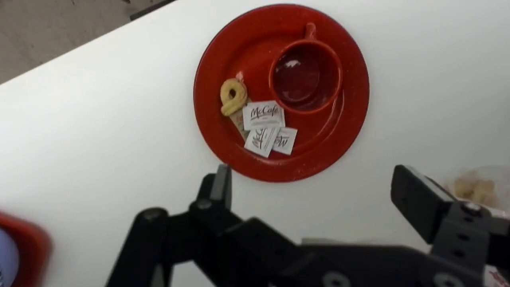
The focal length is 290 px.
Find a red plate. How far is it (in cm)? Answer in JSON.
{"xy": [342, 132], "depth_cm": 46.3}
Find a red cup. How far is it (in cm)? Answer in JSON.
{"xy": [305, 78], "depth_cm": 44.2}
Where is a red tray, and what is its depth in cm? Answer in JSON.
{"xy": [34, 238], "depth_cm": 51.3}
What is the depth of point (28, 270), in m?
0.531
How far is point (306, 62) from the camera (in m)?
0.434
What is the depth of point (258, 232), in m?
0.092
